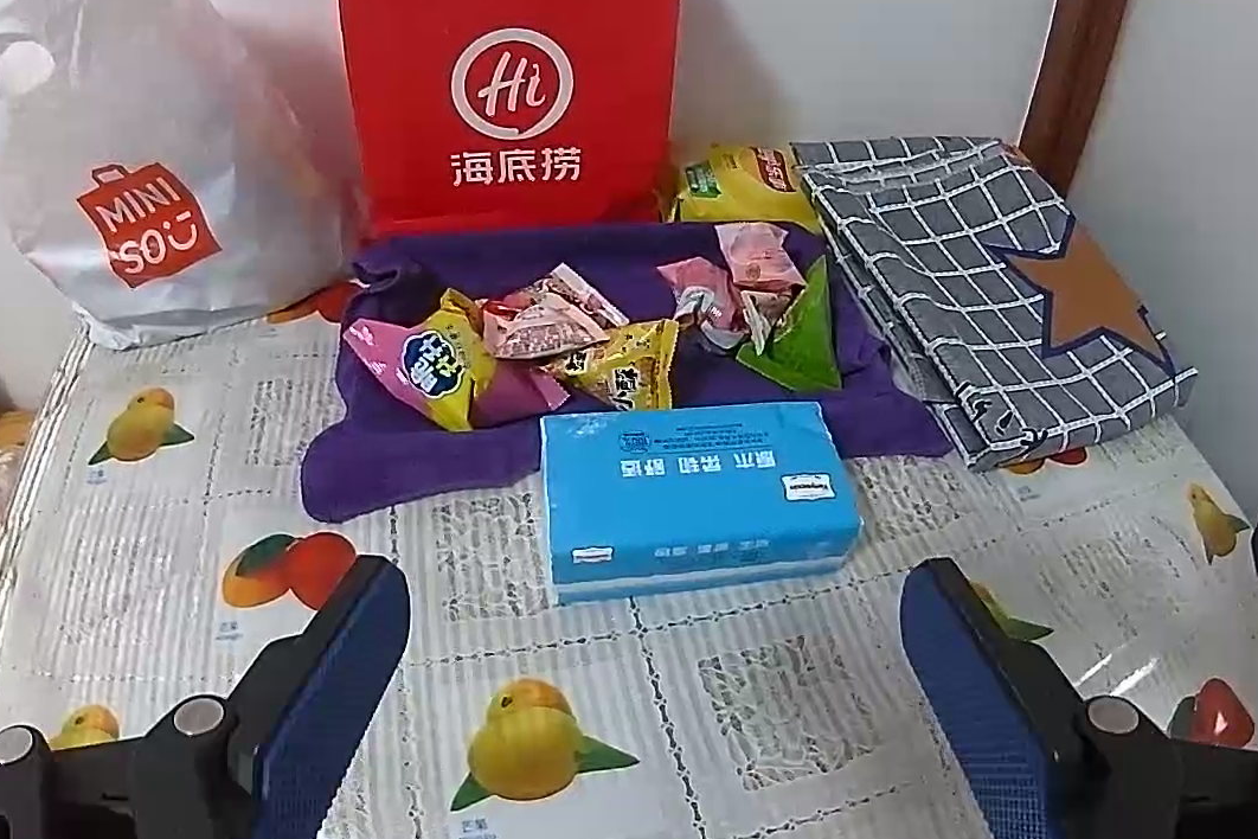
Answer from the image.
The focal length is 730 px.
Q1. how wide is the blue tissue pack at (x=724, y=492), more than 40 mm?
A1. yes

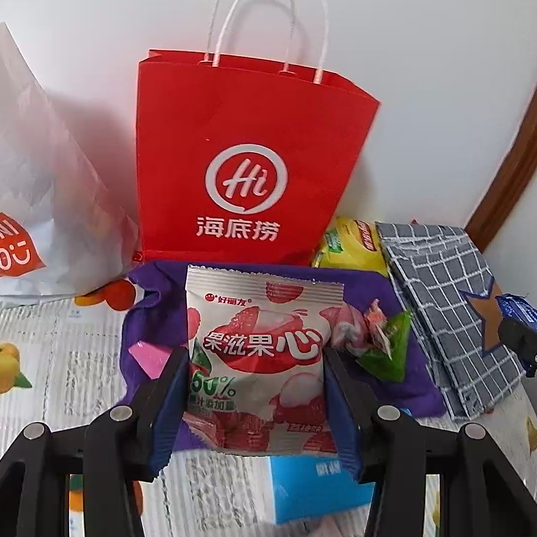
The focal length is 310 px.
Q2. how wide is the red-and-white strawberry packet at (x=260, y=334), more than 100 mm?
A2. no

